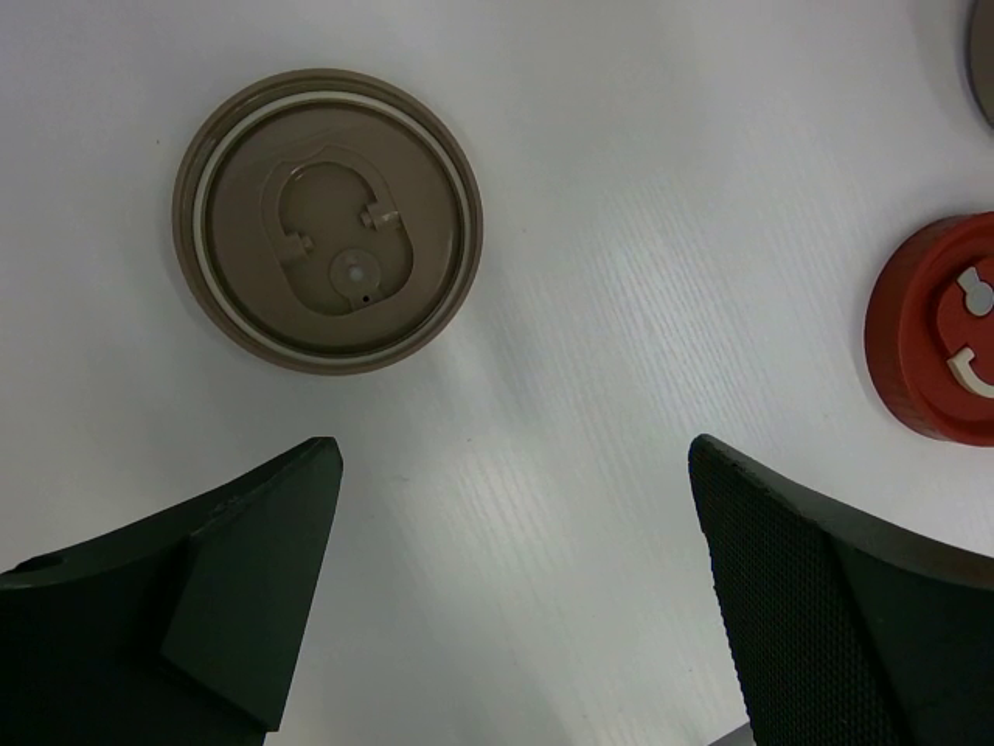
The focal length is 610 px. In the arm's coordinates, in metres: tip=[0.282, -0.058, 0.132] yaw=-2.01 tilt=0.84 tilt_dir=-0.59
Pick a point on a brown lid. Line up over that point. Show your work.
Brown lid: at (330, 216)
Where the gripper would land: (466, 406)
Offset right in the picture ≈ -0.055 m
Offset up in the picture ≈ 0.078 m
Picture right, in the arm's axes = (cos(yaw), sin(yaw)) = (cos(-2.01), sin(-2.01)) = (-0.425, -0.905)
Picture up, in the arm's axes = (-sin(yaw), cos(yaw)) = (0.905, -0.425)
Move = offset right × picture right + offset up × picture up = -0.055 × (-0.425, -0.905) + 0.078 × (0.905, -0.425) = (0.094, 0.017) m
Target = tip + move = (0.282, -0.058) + (0.094, 0.017) = (0.376, -0.041) m
Length of the move = √(0.094² + 0.017²) = 0.096 m
Lined up already (within 0.02 m)? 0.096 ≥ 0.02, so no
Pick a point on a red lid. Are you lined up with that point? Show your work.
Red lid: at (929, 314)
Where the gripper would land: (466, 406)
Offset right in the picture ≈ 0.220 m
Offset up in the picture ≈ 0.040 m
Picture right, in the arm's axes = (cos(yaw), sin(yaw)) = (cos(-2.01), sin(-2.01)) = (-0.425, -0.905)
Picture up, in the arm's axes = (-sin(yaw), cos(yaw)) = (0.905, -0.425)
Move = offset right × picture right + offset up × picture up = 0.220 × (-0.425, -0.905) + 0.040 × (0.905, -0.425) = (-0.057, -0.216) m
Target = tip + move = (0.282, -0.058) + (-0.057, -0.216) = (0.225, -0.274) m
Length of the move = √((-0.057)² + (-0.216)²) = 0.223 m
Lined up (within 0.02 m)? 0.223 ≥ 0.02, so no
